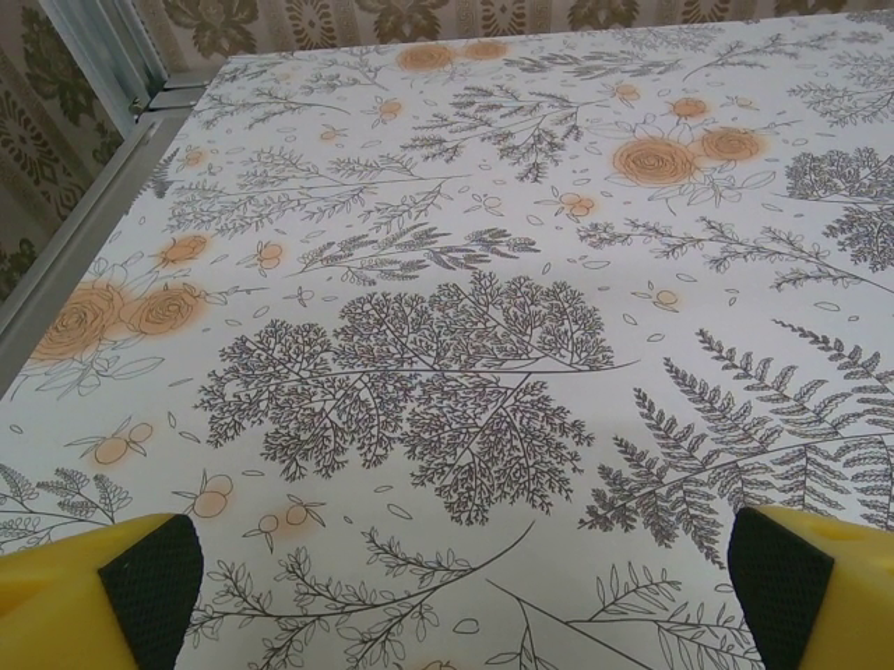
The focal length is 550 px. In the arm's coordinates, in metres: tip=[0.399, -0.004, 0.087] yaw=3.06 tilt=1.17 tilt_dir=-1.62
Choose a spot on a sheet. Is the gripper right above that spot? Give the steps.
Sheet: at (461, 327)
Where the gripper would land: (482, 634)
Offset right in the picture ≈ -0.003 m
Offset up in the picture ≈ 0.110 m
Picture right, in the arm's axes = (cos(yaw), sin(yaw)) = (cos(3.06), sin(3.06)) = (-0.997, 0.082)
Picture up, in the arm's axes = (-sin(yaw), cos(yaw)) = (-0.082, -0.997)
Move = offset right × picture right + offset up × picture up = -0.003 × (-0.997, 0.082) + 0.110 × (-0.082, -0.997) = (-0.006, -0.110) m
Target = tip + move = (0.399, -0.004) + (-0.006, -0.110) = (0.393, -0.114) m
Distance to move = √((-0.006)² + (-0.110)²) = 0.110 m
Lined up (within 0.02 m)? 0.110 ≥ 0.02, so no
